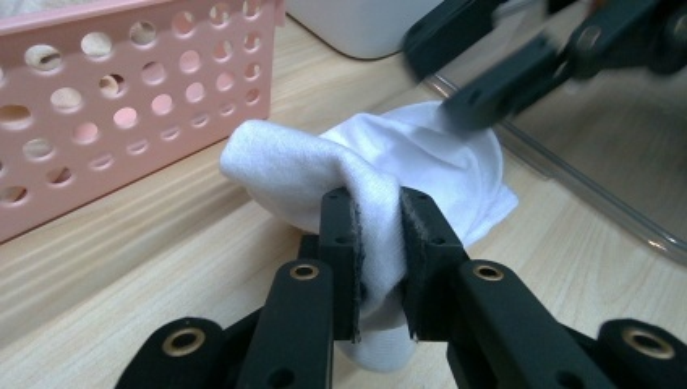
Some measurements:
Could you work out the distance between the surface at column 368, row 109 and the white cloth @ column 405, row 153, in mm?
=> 77 mm
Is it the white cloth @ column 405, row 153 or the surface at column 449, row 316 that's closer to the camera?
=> the surface at column 449, row 316
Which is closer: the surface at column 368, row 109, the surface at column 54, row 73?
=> the surface at column 54, row 73
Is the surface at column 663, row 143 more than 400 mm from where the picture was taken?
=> no
